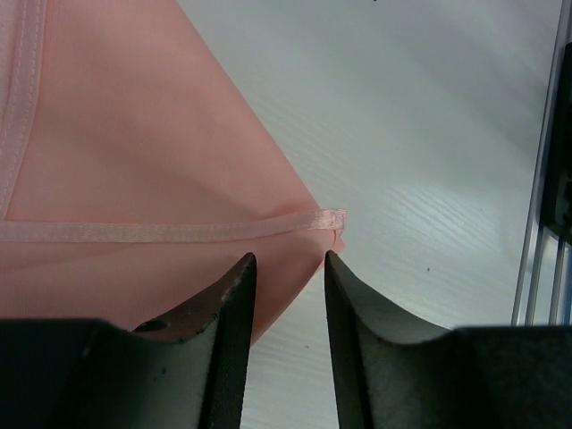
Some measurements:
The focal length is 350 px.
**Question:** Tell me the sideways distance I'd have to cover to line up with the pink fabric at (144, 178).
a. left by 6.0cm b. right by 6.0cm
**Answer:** a. left by 6.0cm

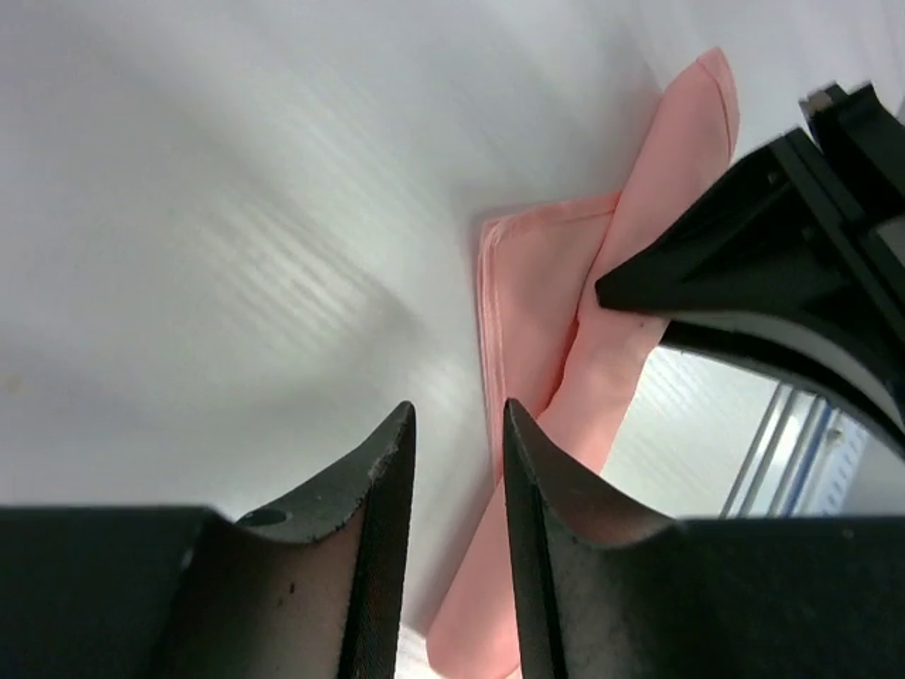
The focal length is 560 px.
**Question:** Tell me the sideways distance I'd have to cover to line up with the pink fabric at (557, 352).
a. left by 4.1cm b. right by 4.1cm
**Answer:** b. right by 4.1cm

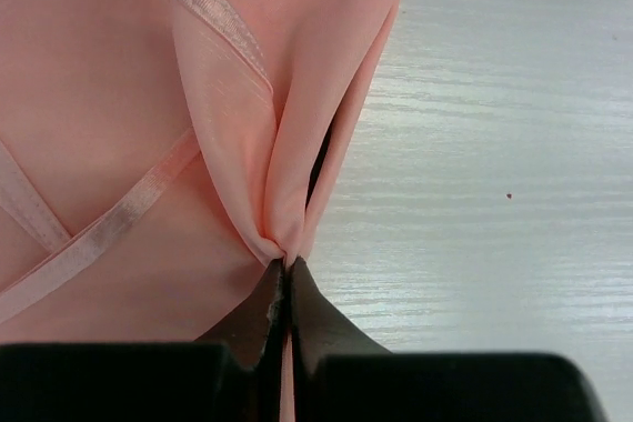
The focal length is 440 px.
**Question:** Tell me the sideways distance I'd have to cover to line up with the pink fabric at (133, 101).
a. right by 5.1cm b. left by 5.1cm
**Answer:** b. left by 5.1cm

